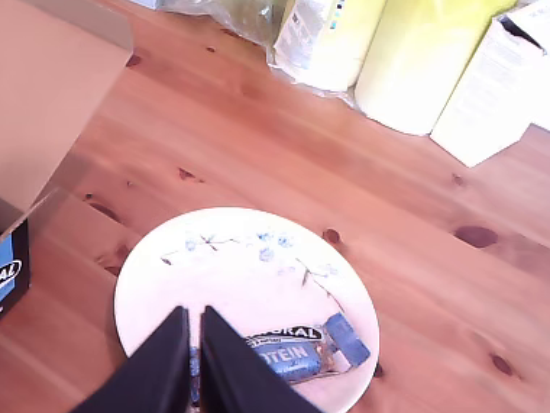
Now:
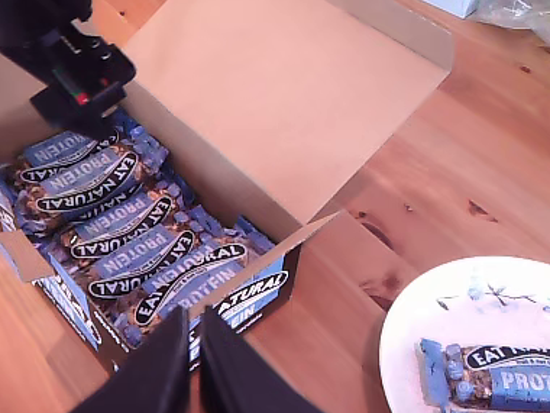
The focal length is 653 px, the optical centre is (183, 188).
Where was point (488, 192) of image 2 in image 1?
[193, 158]
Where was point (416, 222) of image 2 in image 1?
[137, 194]
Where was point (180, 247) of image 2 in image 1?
out of view
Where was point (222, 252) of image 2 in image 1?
out of view
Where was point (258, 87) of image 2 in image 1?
out of view
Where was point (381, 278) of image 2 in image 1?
[113, 250]
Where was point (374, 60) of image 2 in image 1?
[66, 48]
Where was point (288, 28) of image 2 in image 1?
out of view
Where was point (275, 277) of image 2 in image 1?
[8, 268]
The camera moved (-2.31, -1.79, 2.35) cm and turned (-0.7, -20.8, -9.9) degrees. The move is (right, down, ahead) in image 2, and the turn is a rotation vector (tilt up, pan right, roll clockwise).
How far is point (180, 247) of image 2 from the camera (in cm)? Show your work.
Same point in image 1: out of view, so can't triangulate
Depth ≈ 49.6 cm
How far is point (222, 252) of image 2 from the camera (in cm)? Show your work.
Same point in image 1: out of view, so can't triangulate
Depth ≈ 44.6 cm
